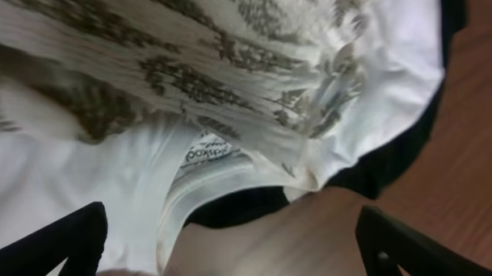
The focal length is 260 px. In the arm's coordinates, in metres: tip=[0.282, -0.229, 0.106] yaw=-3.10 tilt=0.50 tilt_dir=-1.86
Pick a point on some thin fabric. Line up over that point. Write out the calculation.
Thin fabric: at (229, 55)
Spot straight below the gripper: (209, 187)
Offset right in the image ≈ 0.006 m
Offset up in the image ≈ 0.079 m
Image right, in the arm's axes = (cos(yaw), sin(yaw)) = (cos(-3.10), sin(-3.10)) = (-0.999, -0.042)
Image up, in the arm's axes = (-sin(yaw), cos(yaw)) = (0.042, -0.999)
Move = offset right × image right + offset up × image up = 0.006 × (-0.999, -0.042) + 0.079 × (0.042, -0.999) = (-0.003, -0.079) m
Goal = tip + move = (0.282, -0.229) + (-0.003, -0.079) = (0.279, -0.308) m
Length of the move = √((-0.003)² + (-0.079)²) = 0.079 m
Lined up to begin with (within 0.02 m)? 0.079 ≥ 0.02, so no
